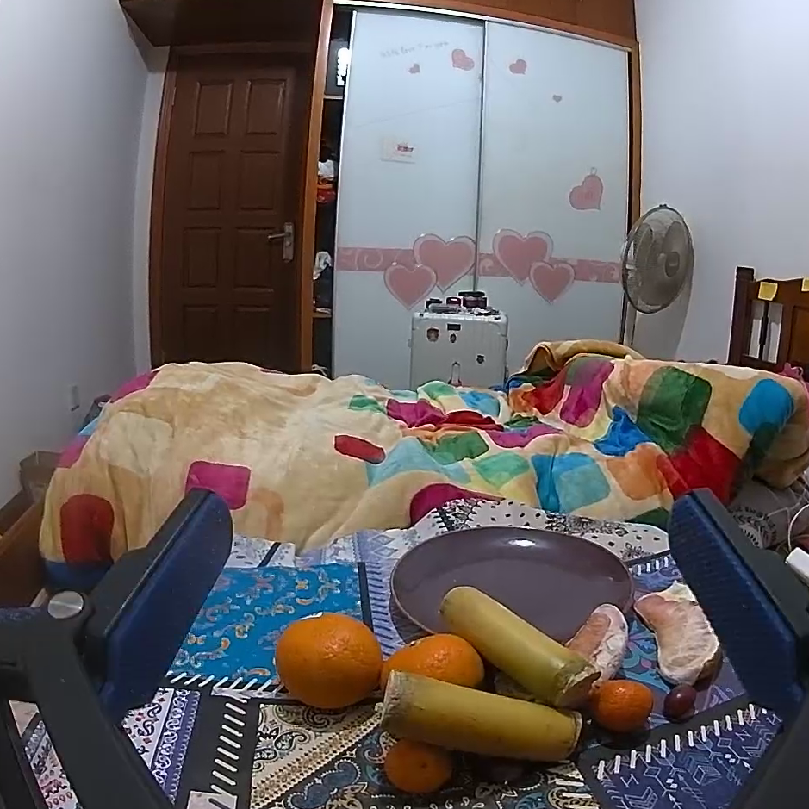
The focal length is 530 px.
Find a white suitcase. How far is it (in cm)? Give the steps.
Pixel: (457, 340)
Edge pixels: (410, 341), (506, 339)
Span in the image = √((506 - 410)² + (341 - 339)²) = 96 px
True span ≈ 36.0 cm
Depth = focal length × true span / span in the image = 530 × 36.0 / 96 = 198.8 cm
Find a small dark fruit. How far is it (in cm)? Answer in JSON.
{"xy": [681, 698], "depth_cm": 24.8}
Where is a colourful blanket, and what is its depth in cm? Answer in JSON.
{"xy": [567, 410], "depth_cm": 114.5}
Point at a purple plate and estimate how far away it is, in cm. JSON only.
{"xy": [552, 577], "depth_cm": 42.6}
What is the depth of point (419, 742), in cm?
21.3
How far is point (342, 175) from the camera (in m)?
2.175
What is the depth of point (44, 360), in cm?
153.8
